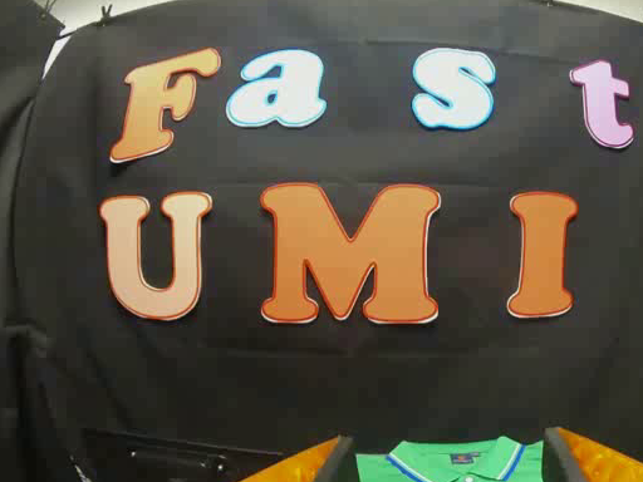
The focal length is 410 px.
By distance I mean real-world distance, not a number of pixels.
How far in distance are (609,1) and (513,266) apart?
1.180m

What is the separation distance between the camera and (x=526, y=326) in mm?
779

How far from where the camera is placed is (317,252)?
0.839 meters

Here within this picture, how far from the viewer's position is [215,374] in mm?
844

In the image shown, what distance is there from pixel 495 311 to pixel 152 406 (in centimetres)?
86.2

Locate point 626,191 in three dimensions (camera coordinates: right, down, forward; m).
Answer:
(0.719, -0.155, 0.770)

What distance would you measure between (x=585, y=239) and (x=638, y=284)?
0.656 feet

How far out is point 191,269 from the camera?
2.841ft

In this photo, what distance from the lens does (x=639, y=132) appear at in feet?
2.558

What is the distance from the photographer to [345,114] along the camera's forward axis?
868mm

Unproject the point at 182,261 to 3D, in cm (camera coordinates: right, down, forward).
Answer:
(-31.7, 4.7, 86.9)

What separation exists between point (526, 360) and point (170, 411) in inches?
33.72

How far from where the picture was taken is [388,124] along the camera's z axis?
0.856 meters

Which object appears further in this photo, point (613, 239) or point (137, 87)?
point (137, 87)

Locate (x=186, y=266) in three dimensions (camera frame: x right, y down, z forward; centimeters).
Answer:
(-30.7, 5.9, 86.8)

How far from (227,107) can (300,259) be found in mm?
448

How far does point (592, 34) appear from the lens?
0.831 metres

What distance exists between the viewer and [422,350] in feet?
2.634

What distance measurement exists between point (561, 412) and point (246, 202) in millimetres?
910

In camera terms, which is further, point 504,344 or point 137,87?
point 137,87
